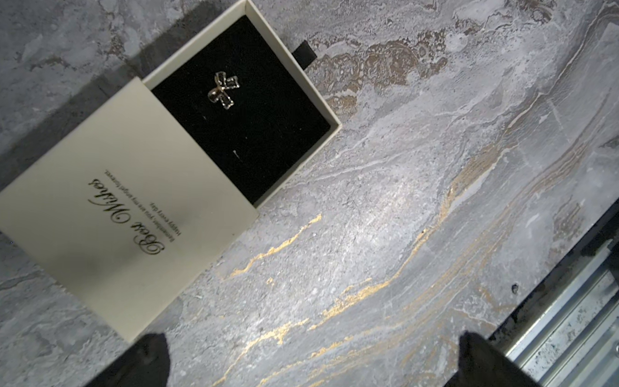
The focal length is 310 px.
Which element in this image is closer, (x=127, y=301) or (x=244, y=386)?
(x=127, y=301)

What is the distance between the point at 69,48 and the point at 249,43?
0.298ft

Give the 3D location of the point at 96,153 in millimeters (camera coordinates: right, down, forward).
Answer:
(-89, -16, 130)

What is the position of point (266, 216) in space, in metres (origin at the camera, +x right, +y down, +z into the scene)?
(-0.026, 0.013, 0.185)

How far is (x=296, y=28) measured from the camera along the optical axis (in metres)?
0.175

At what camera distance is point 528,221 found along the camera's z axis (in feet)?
0.748

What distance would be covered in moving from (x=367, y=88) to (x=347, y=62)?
0.062 ft

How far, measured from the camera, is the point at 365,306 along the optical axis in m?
0.207

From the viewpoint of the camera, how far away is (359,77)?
0.611 feet

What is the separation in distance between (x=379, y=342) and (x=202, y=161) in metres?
0.161

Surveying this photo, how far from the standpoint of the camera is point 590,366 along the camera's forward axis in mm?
254

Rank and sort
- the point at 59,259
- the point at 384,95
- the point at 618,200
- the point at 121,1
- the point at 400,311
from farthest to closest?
the point at 618,200 → the point at 400,311 → the point at 384,95 → the point at 121,1 → the point at 59,259

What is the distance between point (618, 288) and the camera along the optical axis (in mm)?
254

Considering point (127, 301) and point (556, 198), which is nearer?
point (127, 301)

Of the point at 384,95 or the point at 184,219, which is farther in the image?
the point at 384,95

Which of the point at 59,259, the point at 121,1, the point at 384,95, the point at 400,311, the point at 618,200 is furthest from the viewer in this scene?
the point at 618,200

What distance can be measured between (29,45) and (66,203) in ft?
0.271

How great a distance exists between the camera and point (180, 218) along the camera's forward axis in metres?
0.140

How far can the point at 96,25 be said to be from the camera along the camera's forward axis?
0.154m

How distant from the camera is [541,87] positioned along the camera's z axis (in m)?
0.217

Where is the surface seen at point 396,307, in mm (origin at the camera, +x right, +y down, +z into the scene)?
(59, 71, 212)

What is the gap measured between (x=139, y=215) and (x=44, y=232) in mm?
36

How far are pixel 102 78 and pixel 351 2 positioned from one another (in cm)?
14.3
